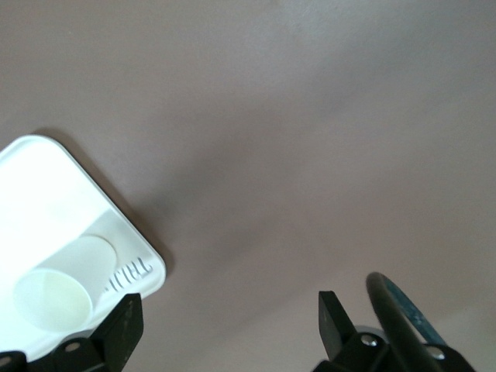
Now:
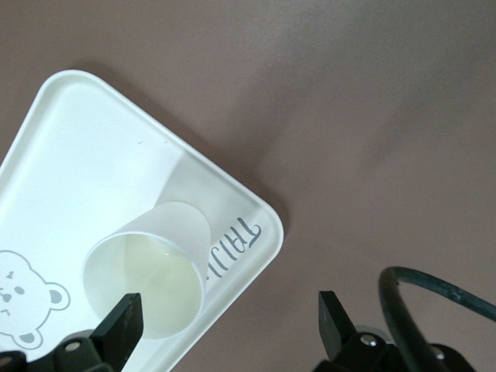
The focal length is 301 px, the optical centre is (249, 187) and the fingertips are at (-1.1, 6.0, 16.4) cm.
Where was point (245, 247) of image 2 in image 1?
[139, 277]
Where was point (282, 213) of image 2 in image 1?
[168, 263]
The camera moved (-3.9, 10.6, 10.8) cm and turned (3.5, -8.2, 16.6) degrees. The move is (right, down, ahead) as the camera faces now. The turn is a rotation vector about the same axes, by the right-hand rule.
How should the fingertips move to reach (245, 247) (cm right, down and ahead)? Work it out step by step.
Match in image 1: (139, 277)
Lens distortion: small
Without the rotation = (139, 277) rotated by (-3.5, 8.2, -16.6) degrees = (215, 315)
Parallax in y = 315 - 247 = 68 px
Pixels from centre = 315 - 187 = 128 px
Depth = (focal length * move down - pixels from centre * move ahead) / parallax = (301 * 10.6 - 128 * 10.8) / 68 = (3190.6 - 1382.4) / 68 = 1808.2 / 68 = 26.6 cm
Right of the camera = (x - centre x) * depth / focal length = (245 - 249) * 26.6 / 301 = -0.4 cm
Down from the camera = (y - centre y) * depth / focal length = (247 - 187) * 26.6 / 301 = 5.3 cm
From the fingertips = (right, down, depth) - fingertips = (-0.4, 5.3, 26.6) - (-1.1, 6.0, 16.4) = (0.7, -0.7, 10.2) cm
Between the fingers? no
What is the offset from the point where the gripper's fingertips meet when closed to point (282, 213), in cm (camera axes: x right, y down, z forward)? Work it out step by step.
Match in image 1: (168, 263)
Lens distortion: small
Without the rotation = (168, 263) rotated by (-3.5, 8.2, -16.6) degrees = (238, 295)
Parallax in y = 295 - 213 = 82 px
Pixels from centre = 295 - 187 = 108 px
Depth = (focal length * move down - pixels from centre * move ahead) / parallax = (301 * 10.6 - 108 * 10.8) / 82 = (3190.6 - 1166.4) / 82 = 2024.2 / 82 = 24.7 cm
Right of the camera = (x - centre x) * depth / focal length = (282 - 249) * 24.7 / 301 = 2.7 cm
Down from the camera = (y - centre y) * depth / focal length = (213 - 187) * 24.7 / 301 = 2.1 cm
From the fingertips = (right, down, depth) - fingertips = (2.7, 2.1, 24.7) - (-1.1, 6.0, 16.4) = (3.8, -3.9, 8.3) cm
Between the fingers? no
